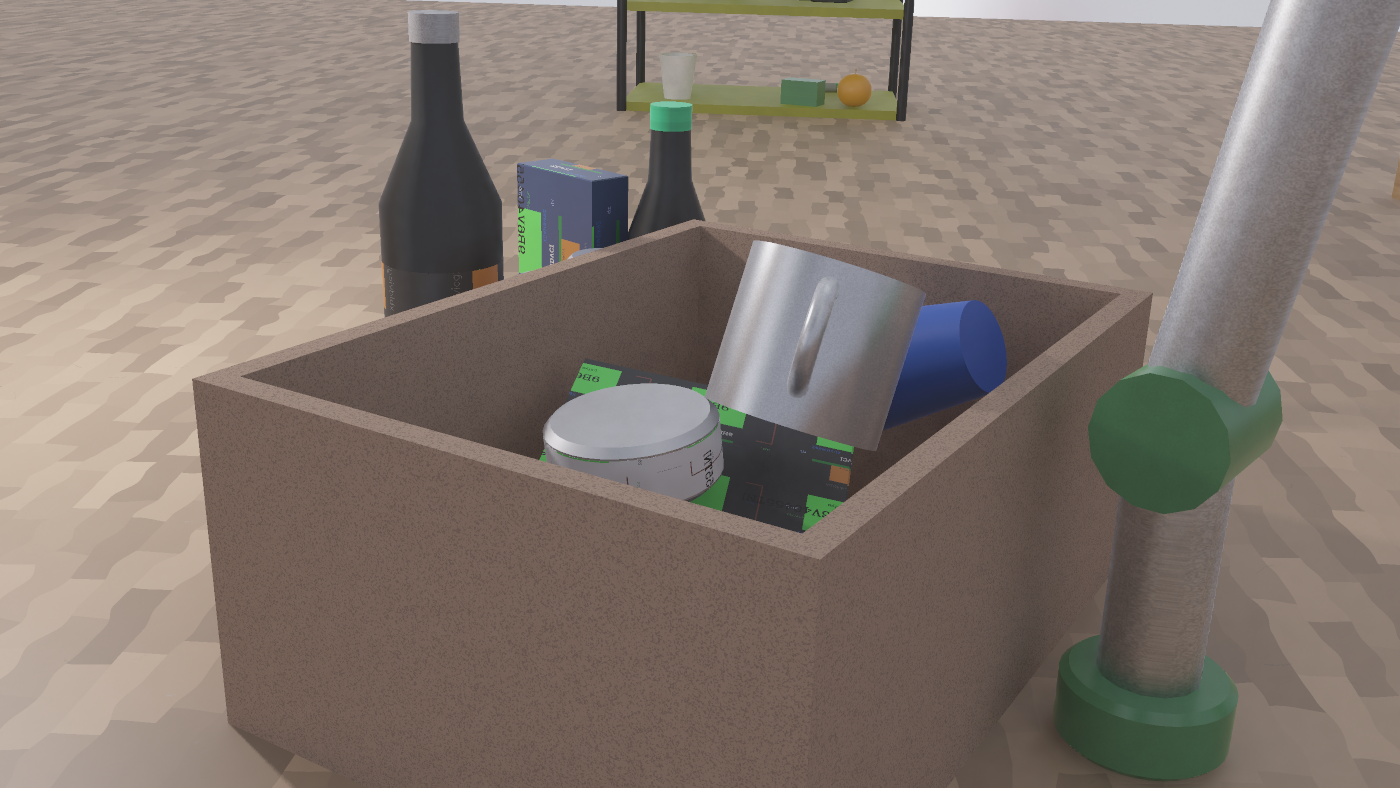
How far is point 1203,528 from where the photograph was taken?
0.590 metres

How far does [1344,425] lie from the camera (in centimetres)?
105.9

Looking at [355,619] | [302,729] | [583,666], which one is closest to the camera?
[583,666]

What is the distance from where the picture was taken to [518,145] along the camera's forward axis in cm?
217.6

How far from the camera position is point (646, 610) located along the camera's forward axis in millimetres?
483

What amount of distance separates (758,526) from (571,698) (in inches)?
4.40

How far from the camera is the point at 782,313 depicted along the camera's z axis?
64.1 centimetres

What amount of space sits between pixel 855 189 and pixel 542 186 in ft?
3.091

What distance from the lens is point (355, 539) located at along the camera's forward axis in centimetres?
55.6

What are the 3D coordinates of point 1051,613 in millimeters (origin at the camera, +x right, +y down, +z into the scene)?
(181, 113, 707)

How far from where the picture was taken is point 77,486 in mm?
891

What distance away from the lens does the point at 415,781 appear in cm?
57.9

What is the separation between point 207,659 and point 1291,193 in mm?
547

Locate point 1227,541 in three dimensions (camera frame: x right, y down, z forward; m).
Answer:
(0.329, 0.092, 0.856)

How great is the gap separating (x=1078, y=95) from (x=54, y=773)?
8.937 feet

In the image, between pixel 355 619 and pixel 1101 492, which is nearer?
pixel 355 619
